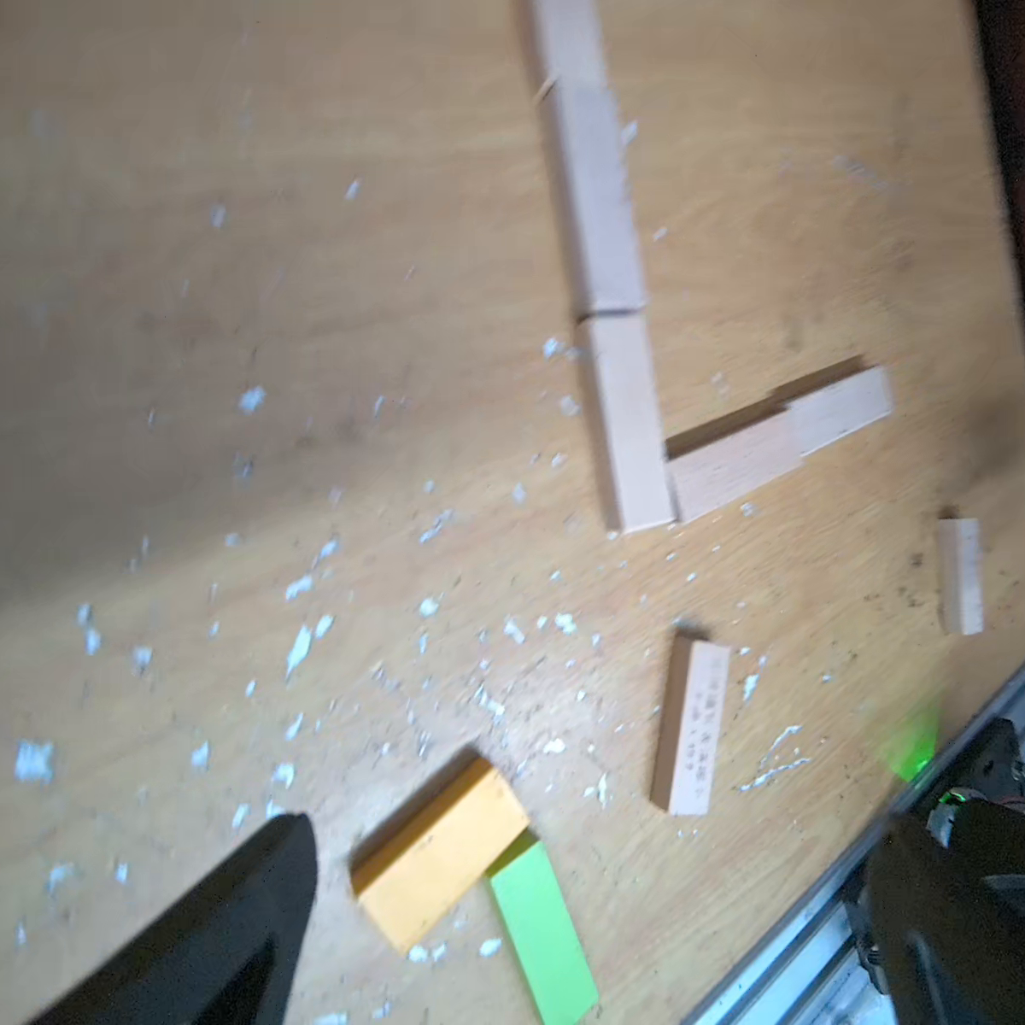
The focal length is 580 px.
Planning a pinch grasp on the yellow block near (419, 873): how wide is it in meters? 0.033 meters
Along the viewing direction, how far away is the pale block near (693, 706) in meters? 0.273 meters
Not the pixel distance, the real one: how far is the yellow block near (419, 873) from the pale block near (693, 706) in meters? 0.135 meters
